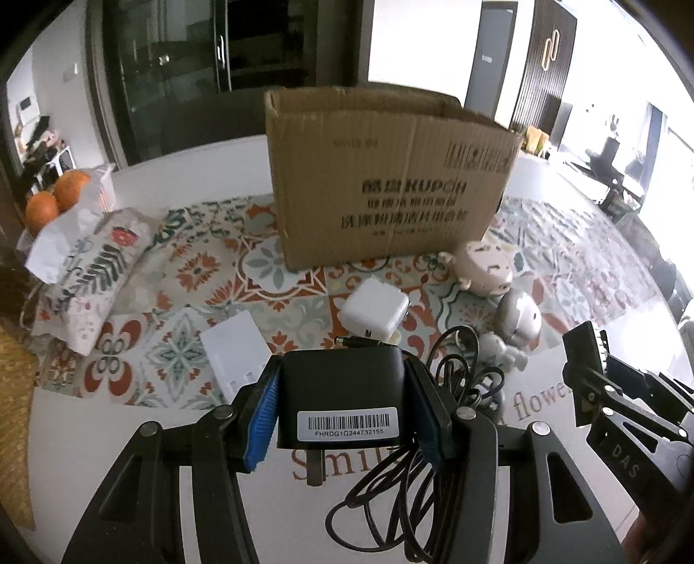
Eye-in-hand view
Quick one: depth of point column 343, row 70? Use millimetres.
Looks like 1135 mm.
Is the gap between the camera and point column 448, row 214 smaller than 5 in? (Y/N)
N
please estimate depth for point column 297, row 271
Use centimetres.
Maybe 26.4 cm.
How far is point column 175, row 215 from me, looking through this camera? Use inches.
I'd estimate 12.7 in.
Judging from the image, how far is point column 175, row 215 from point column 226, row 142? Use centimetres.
My estimate is 30.4 cm.
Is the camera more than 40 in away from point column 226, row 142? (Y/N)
N
